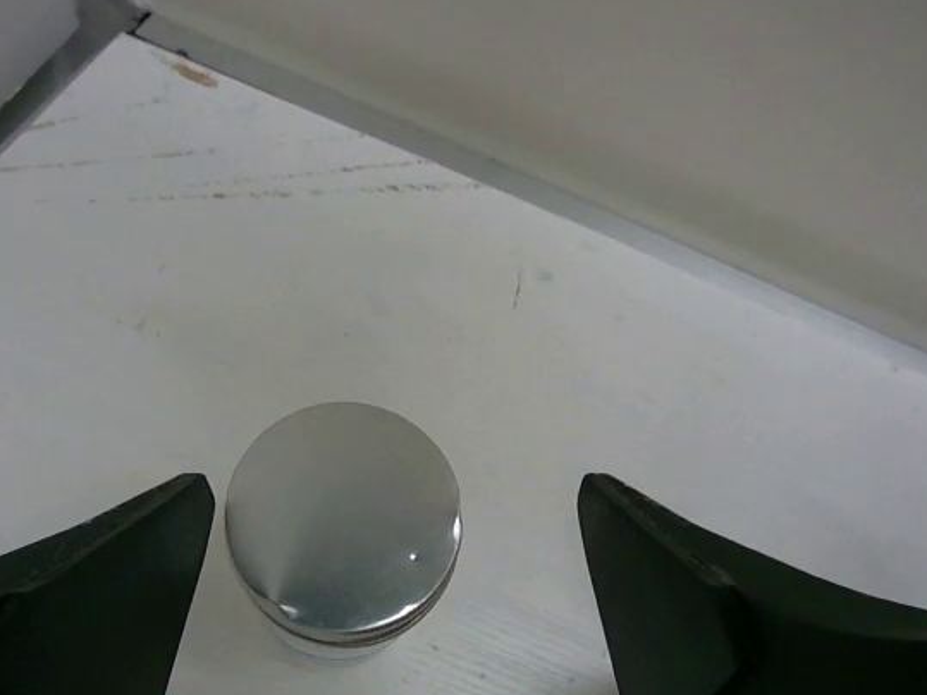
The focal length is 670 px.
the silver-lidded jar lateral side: Left
